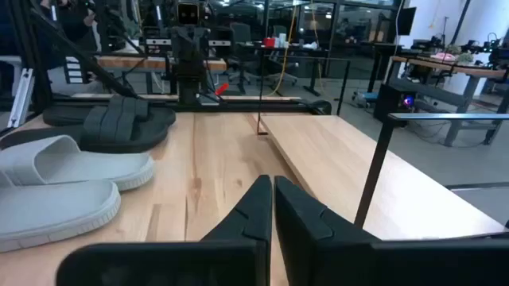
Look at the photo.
Operator: What's the lateral misalignment of the black slide at (122, 128) relative to the jaws (centimetres)? No need to be exact. Spell it out.
Robot: Left: twenty-five centimetres.
Operator: Could you estimate how far the black slide at (122, 128) is from the camera (centimetres)? No need to be exact. Spell it out.
Robot: Forty-seven centimetres.
Operator: How far off is the grey slide at (46, 161) from the hand's fingertips (centimetres)? No need to be exact. Spell it out.
Robot: Thirty-eight centimetres.
